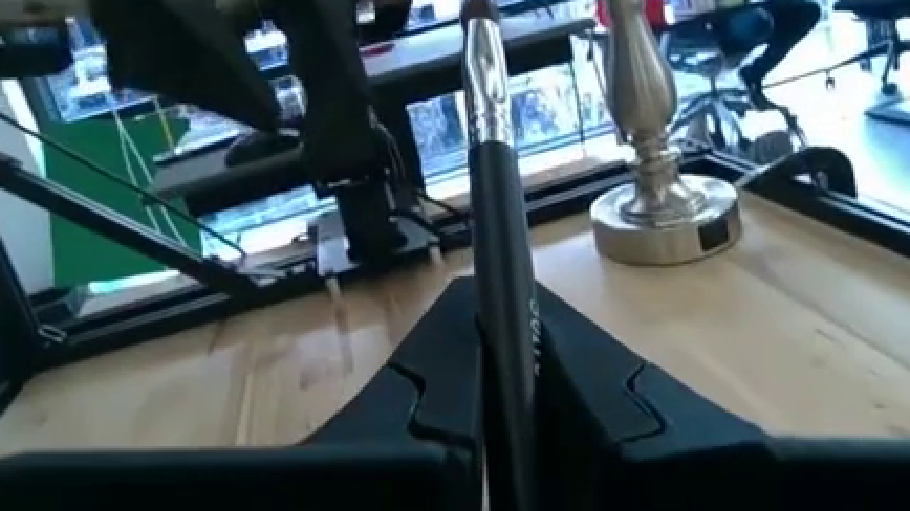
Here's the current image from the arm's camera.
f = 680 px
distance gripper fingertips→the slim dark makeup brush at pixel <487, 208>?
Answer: Distance from the fingertips to the slim dark makeup brush at pixel <487, 208>: 0.021 m.
